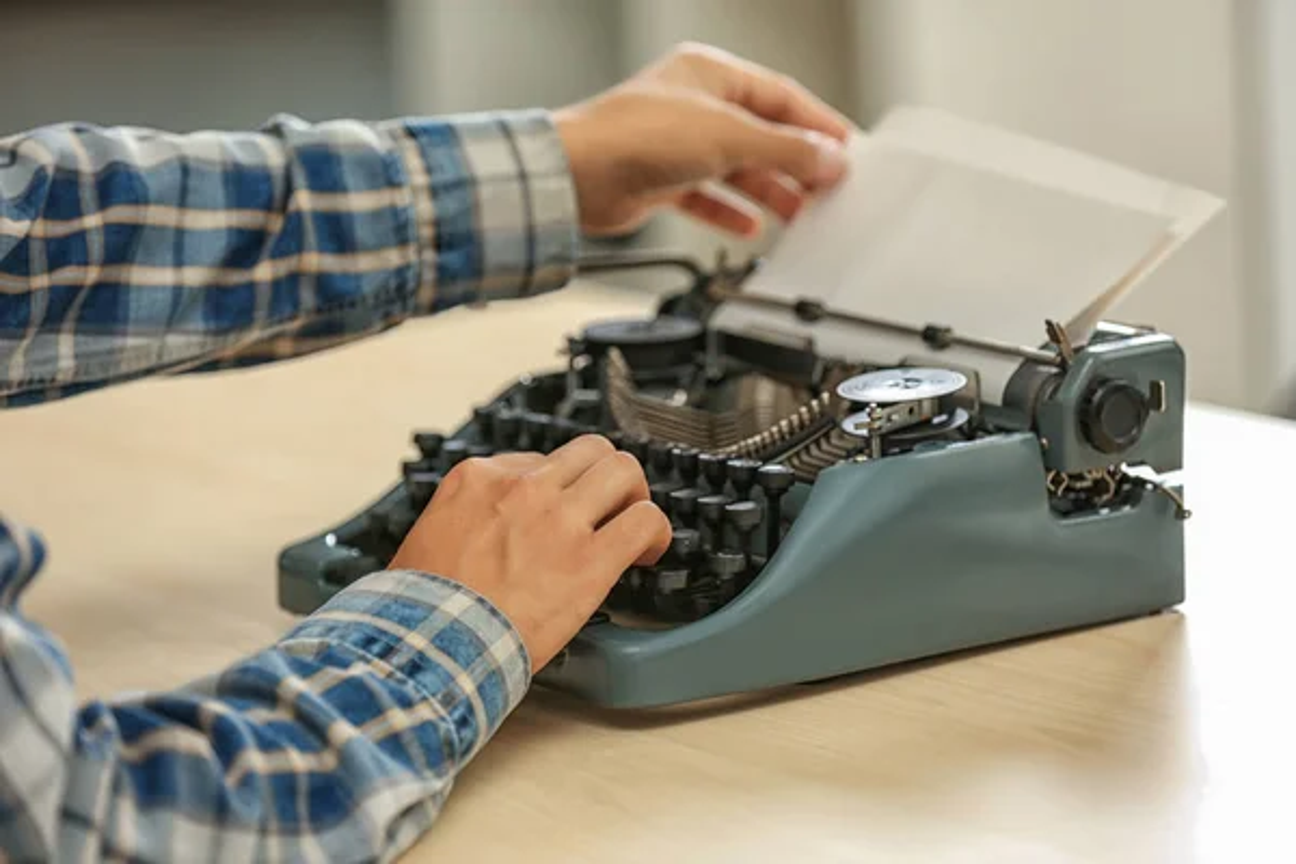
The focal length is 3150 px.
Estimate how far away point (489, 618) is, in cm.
109.4
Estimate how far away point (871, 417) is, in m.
1.185
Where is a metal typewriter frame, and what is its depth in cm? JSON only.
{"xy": [901, 534], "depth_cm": 117.2}
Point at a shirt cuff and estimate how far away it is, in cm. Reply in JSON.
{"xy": [430, 646], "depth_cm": 107.2}
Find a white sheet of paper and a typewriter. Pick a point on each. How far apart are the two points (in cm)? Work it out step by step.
White sheet of paper: pixel (968, 240), depth ≈ 130.9 cm
Typewriter: pixel (830, 489), depth ≈ 116.8 cm
Offset across the image ≈ 12.0 cm
Depth offset = 130.9 - 116.8 = 14.1 cm
Straight-line distance = sqrt(offset across the image^2 + depth offset^2) = sqrt(12.0^2 + 14.1^2) = 18.5 cm
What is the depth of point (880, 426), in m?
1.185
